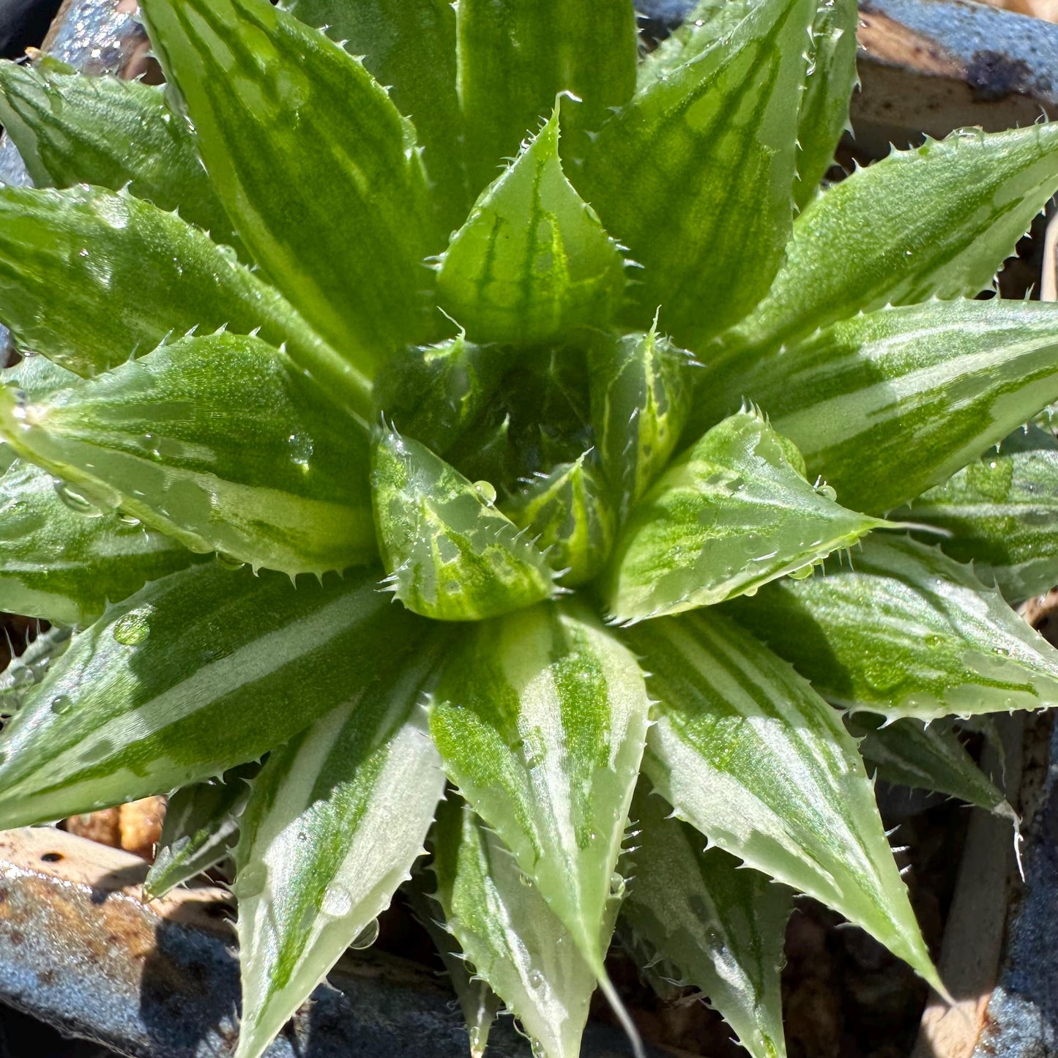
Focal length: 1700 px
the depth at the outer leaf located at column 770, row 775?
4.4 in
